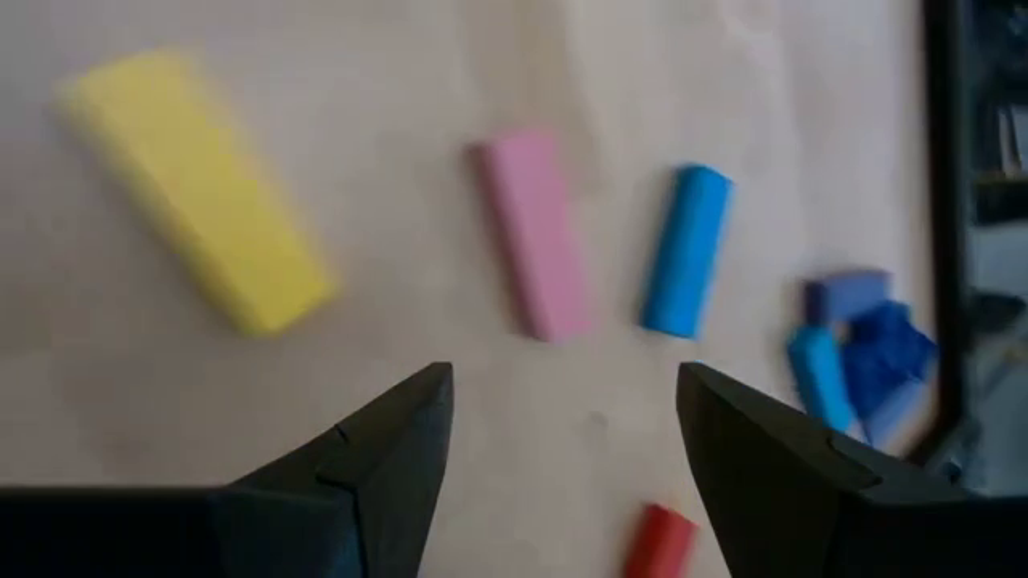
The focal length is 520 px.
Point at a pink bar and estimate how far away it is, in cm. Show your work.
Pixel: (519, 154)
Edges: (513, 132), (565, 337)
Span in the image = √((565 − 513)² + (337 − 132)²) = 211 px
Actual span ≈ 7.6 cm
Depth = focal length × actual span / span in the image = 520 × 7.6 / 211 = 18.7 cm
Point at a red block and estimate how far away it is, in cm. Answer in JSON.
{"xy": [662, 546], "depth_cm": 24.1}
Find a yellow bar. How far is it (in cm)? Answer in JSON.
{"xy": [155, 119], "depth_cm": 12.3}
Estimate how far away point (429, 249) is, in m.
0.178
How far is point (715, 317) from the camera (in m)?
0.264
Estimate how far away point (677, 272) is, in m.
0.224
